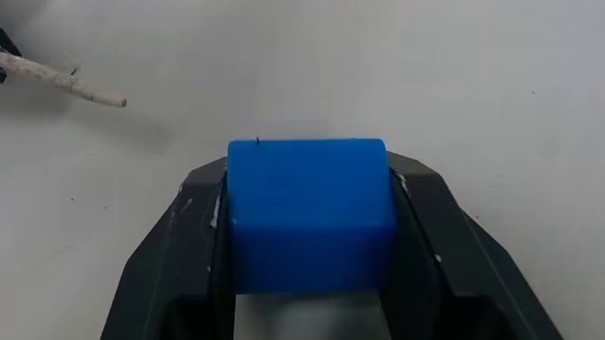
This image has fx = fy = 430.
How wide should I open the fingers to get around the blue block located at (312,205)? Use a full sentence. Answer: A gripper closing on the blue block located at (312,205) needs an opening of about 2.8 centimeters.
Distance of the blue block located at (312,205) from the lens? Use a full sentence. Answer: The z-distance from the camera to the blue block located at (312,205) is 7.2 centimeters.
